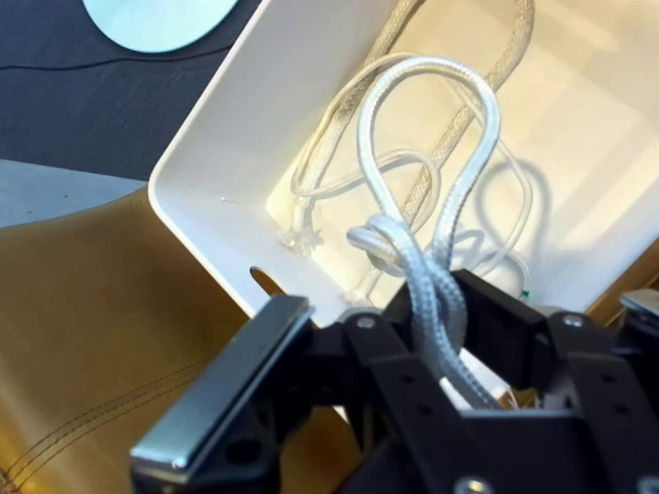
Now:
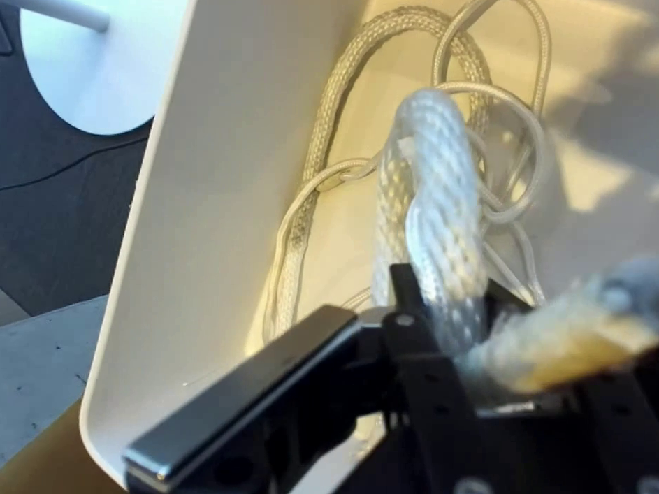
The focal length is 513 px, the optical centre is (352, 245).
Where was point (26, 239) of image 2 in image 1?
[21, 127]
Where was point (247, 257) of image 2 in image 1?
[301, 112]
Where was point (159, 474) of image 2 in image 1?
on the gripper
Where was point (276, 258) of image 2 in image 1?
[320, 126]
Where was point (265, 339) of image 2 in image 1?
[290, 192]
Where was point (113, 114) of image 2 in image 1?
[147, 32]
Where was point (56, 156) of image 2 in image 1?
[77, 56]
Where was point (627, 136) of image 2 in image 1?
[621, 79]
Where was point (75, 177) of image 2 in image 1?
[90, 81]
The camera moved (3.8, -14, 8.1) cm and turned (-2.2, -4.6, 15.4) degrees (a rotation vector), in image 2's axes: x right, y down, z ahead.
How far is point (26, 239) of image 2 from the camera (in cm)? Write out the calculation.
In image 1: (21, 127)
Lens distortion: small
With the camera's turn undone = (21, 127) rotated by (2.2, 4.6, -15.4) degrees = (54, 196)
Disparity in y = 196 - 239 = -43 px
Pixels from centre = 196 - 245 = -49 px
Depth = (focal length × move down - pixels from centre × move ahead) / disparity = (513 × (-14) - (-49) × 8.1) / (-43) = (-7182 - (-396.9)) / (-43) = -6785.1 / (-43) = 157.8 cm
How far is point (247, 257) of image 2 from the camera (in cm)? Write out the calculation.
In image 1: (301, 112)
Lens distortion: small
With the camera's turn undone = (301, 112) rotated by (2.2, 4.6, -15.4) degrees = (305, 105)
Disparity in y = 105 - 257 = -152 px
Pixels from centre = 105 - 245 = -140 px
Depth = (focal length × move down - pixels from centre × move ahead) / disparity = (513 × (-14) - (-140) × 8.1) / (-152) = (-7182 - (-1134)) / (-152) = -6048 / (-152) = 39.8 cm
